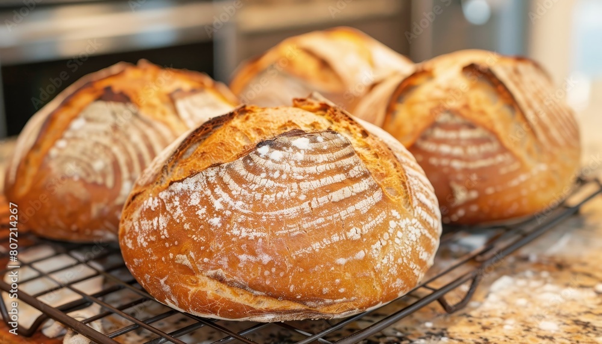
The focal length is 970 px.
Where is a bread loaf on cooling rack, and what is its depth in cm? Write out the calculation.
Location: (280, 217)
Opposite edges: (119, 229), (437, 209)
Apparent span = √((437 - 119)² + (229 - 209)²) = 319 px
Physical span ≈ 21.0 cm
Distance = focal length × physical span / apparent span = 970 × 21.0 / 319 = 63.9 cm
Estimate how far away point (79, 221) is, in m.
0.749
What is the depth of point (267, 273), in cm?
62.4
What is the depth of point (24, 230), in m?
0.784
